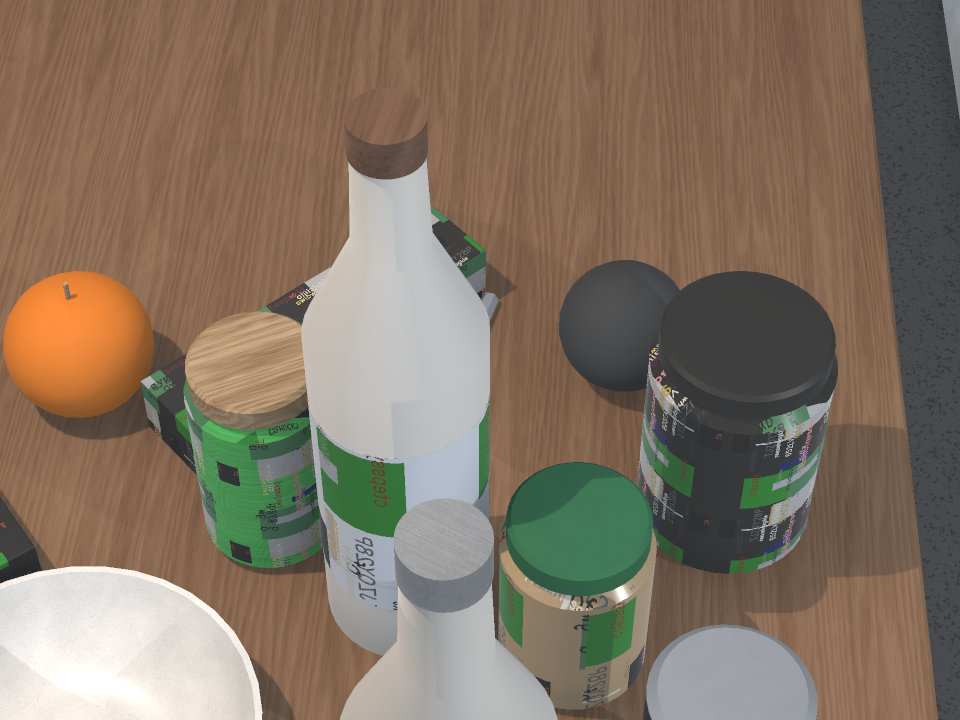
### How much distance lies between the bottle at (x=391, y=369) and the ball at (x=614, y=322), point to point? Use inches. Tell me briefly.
Just about 9.0 inches.

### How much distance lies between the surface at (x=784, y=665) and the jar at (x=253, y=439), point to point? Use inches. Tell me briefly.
Just about 10.0 inches.

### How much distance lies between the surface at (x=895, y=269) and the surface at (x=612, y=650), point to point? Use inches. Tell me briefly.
Just about 52.0 inches.

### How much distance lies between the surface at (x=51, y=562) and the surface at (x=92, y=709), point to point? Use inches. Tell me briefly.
Just about 3.5 inches.

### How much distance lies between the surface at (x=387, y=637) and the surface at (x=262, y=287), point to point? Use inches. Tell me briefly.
Just about 9.6 inches.

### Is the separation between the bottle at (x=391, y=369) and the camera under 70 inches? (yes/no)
Yes

